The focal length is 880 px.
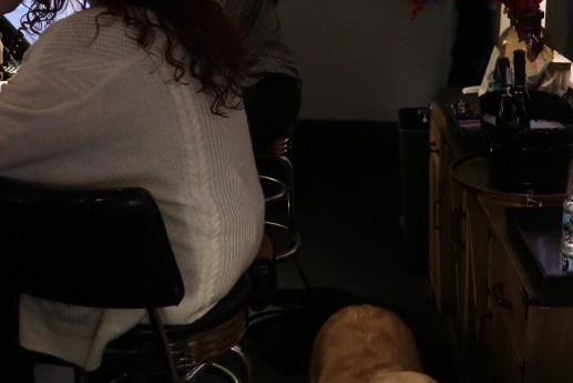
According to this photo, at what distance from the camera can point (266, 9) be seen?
3163mm

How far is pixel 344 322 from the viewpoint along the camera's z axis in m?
2.41

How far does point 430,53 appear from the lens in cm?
538

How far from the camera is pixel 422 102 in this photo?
218 inches

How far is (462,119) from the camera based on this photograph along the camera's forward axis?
9.04ft

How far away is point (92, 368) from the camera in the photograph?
1.93 metres

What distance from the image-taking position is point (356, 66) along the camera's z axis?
17.9 feet

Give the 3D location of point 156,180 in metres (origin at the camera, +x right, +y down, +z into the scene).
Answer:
(-0.25, -0.02, 1.84)

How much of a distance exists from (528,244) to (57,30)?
3.46 ft

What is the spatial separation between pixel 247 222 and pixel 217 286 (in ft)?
0.49

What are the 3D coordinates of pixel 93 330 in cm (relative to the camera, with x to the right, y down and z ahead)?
(-39, 28, 192)

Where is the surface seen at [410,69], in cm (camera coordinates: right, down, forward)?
(77, -76, 544)

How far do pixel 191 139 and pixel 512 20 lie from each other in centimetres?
120

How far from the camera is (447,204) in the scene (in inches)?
115

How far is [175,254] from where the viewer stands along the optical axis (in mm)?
1887
